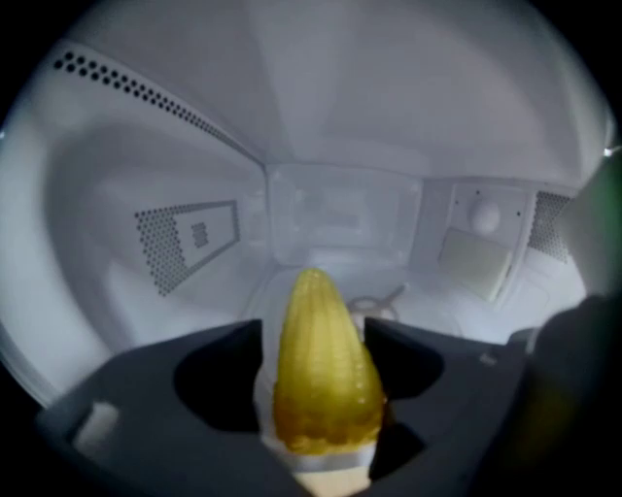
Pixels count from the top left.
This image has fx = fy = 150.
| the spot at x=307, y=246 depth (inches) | 9.9 |
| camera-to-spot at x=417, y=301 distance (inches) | 6.9 |
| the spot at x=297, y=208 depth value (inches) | 9.1 |
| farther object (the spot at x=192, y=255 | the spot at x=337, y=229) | spot at x=337, y=229 |
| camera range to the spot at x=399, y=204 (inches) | 9.3 |
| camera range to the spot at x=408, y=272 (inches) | 9.7 |
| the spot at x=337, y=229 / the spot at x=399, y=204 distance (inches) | 4.9 |
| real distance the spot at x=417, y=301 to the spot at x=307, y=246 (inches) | 7.5 |
